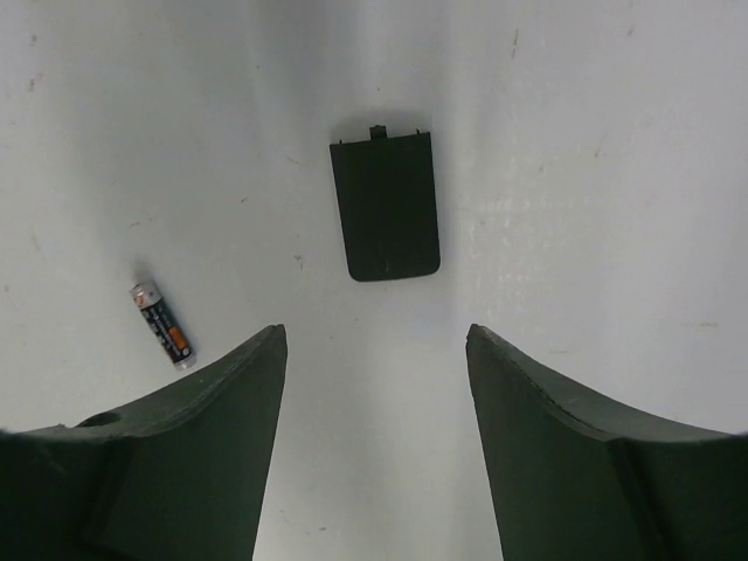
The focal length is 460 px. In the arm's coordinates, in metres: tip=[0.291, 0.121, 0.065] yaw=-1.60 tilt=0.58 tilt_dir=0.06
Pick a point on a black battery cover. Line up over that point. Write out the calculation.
Black battery cover: at (386, 206)
Where the gripper would land: (383, 288)
Error right in the picture: about 0.002 m
Error up in the picture: about 0.036 m
Picture right, in the arm's axes = (cos(yaw), sin(yaw)) = (cos(-1.60), sin(-1.60)) = (-0.029, -1.000)
Picture up, in the arm's axes = (-sin(yaw), cos(yaw)) = (1.000, -0.029)
Move = error right * picture right + error up * picture up = 0.002 * (-0.029, -1.000) + 0.036 * (1.000, -0.029) = (0.036, -0.003) m
Target = tip + move = (0.291, 0.121) + (0.036, -0.003) = (0.327, 0.118) m
Length of the move = sqrt(0.036^2 + (-0.003)^2) = 0.036 m
Lined up before the move (within 0.02 m)? 0.036 >= 0.02, so no
